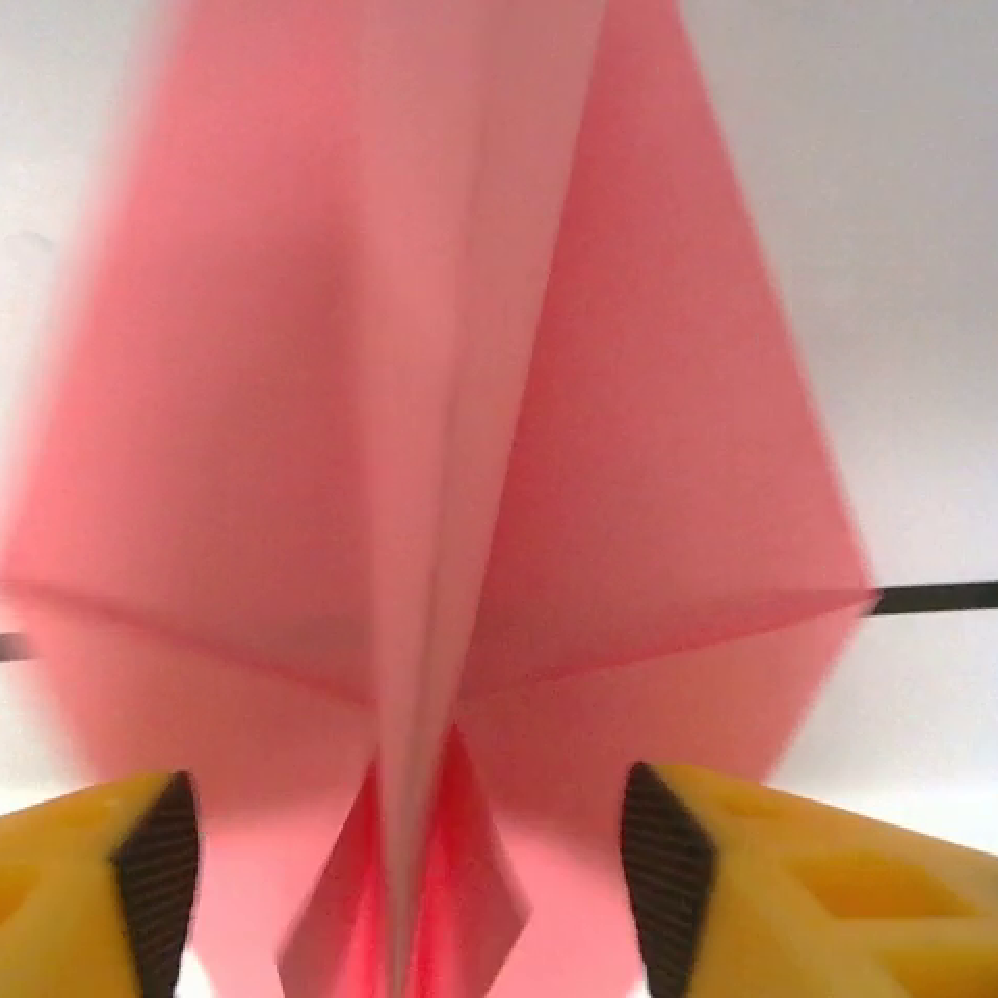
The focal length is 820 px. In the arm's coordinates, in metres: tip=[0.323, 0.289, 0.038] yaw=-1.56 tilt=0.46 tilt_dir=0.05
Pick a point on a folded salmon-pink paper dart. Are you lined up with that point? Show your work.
Folded salmon-pink paper dart: at (435, 416)
Spot straight below the gripper: (412, 735)
Gap right in the image ≈ 0.004 m
Gap up in the image ≈ 0.048 m
Image right, in the arm's axes = (cos(yaw), sin(yaw)) = (cos(-1.56), sin(-1.56)) = (0.011, -1.000)
Image up, in the arm's axes = (-sin(yaw), cos(yaw)) = (1.000, 0.011)
Move = gap right · image right + gap up · image up = 0.004 · (0.011, -1.000) + 0.048 · (1.000, 0.011) = (0.048, -0.003) m
Target = tip + move = (0.323, 0.289) + (0.048, -0.003) = (0.371, 0.286) m
Distance to move = √(0.048² + (-0.003)²) = 0.048 m
Lined up (within 0.02 m)? 0.048 ≥ 0.02, so no
